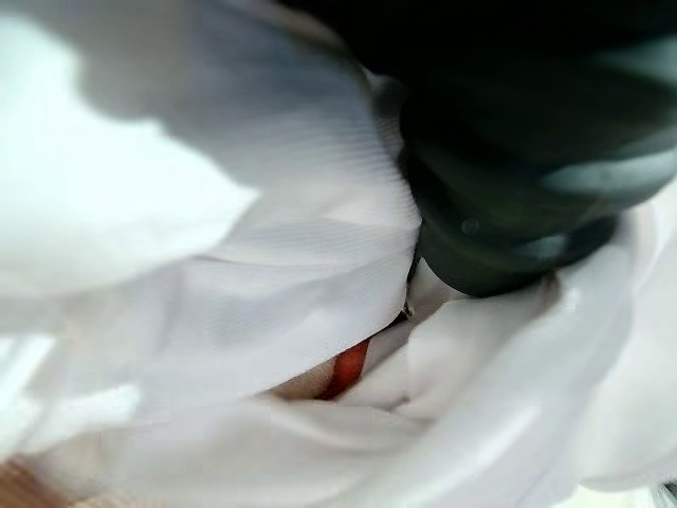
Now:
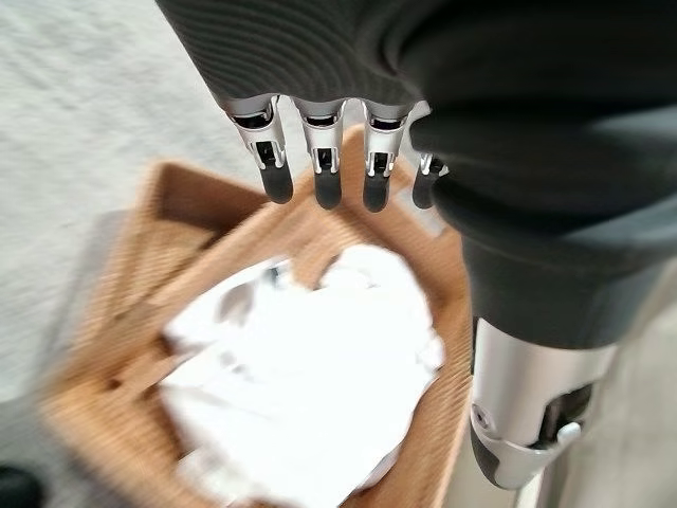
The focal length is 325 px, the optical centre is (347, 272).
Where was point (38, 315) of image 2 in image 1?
out of view
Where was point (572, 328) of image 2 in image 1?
on the gripper
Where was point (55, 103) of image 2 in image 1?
out of view
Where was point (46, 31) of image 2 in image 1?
out of view
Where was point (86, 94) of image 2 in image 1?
out of view
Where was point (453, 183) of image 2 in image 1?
on the gripper
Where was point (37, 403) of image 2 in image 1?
out of view
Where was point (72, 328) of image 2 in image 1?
out of view
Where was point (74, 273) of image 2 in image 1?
out of view
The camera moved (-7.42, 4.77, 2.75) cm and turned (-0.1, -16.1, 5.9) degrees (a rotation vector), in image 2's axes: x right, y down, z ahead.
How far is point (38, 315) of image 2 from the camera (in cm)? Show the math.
Same point in image 1: out of view, so can't triangulate
Depth ≈ 36.7 cm
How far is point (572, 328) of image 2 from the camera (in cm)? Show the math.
Same point in image 1: it moves with the camera, so can't triangulate
Depth ≈ 5.5 cm
